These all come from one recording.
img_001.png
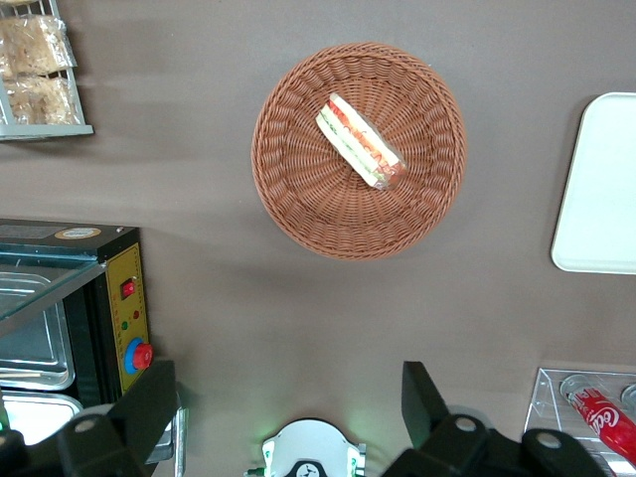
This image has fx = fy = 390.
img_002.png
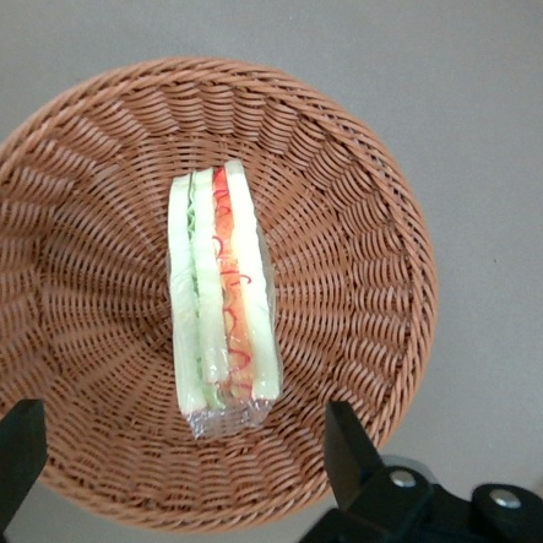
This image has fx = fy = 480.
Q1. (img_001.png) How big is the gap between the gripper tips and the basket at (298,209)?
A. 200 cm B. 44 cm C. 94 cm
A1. B

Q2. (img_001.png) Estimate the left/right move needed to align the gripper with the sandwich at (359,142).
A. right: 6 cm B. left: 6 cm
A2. A

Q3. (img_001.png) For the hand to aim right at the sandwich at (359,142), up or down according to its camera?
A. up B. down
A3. A

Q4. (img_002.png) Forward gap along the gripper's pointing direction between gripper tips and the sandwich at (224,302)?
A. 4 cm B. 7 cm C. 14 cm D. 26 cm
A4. B

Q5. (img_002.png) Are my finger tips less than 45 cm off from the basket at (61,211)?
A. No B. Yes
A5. B

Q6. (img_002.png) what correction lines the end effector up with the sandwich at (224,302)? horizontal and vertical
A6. Right: 1 cm; up: 2 cm.

